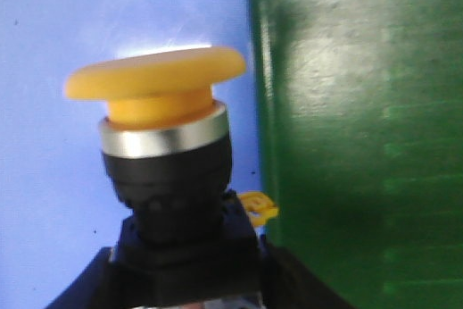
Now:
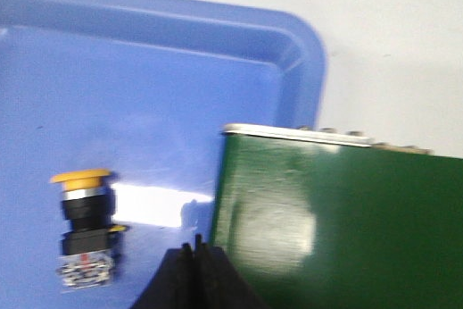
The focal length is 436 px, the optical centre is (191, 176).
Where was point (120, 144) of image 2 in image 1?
[117, 26]
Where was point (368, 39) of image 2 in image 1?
out of view
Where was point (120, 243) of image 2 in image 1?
hidden
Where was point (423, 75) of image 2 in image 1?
out of view
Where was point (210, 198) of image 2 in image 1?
hidden
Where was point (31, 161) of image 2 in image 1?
[18, 70]
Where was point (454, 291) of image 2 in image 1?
out of view
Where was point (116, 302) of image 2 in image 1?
hidden
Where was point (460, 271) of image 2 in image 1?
out of view
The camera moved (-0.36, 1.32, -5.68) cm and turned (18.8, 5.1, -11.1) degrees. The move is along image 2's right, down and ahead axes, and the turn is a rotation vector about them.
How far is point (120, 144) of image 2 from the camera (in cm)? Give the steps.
Same point in image 1: (117, 26)
Lens distortion: small
With the camera's turn undone = (117, 26) rotated by (-18.8, -5.1, 11.1) degrees = (98, 158)
Parallax in x = 98 − 120 = -22 px
Pixels from centre = 98 − 191 = -93 px
Depth = (focal length × move right − pixels from centre × move ahead) ÷ parallax = (436 × (-0.36) − (-93) × (-5.68)) ÷ (-22) = (-156.96 − 528.24) ÷ (-22) = -685.2 ÷ (-22) = 31.1 cm
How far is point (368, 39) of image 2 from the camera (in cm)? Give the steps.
Same point in image 1: out of view, so can't triangulate
Estimated depth ≈ 30.0 cm
